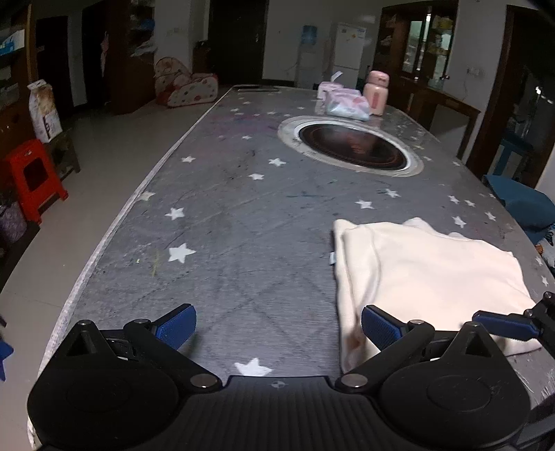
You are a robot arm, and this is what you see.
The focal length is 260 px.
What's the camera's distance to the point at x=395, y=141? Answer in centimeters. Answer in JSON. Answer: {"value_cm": 56.2}
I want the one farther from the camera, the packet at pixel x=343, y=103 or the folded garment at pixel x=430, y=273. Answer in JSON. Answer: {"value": "packet"}
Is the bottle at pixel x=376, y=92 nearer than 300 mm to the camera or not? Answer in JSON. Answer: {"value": false}
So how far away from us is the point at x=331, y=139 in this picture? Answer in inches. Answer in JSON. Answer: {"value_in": 19.8}
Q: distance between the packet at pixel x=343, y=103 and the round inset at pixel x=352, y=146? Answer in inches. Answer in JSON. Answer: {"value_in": 8.5}
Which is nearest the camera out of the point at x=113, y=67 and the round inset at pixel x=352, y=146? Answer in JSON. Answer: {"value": "round inset at pixel x=352, y=146"}
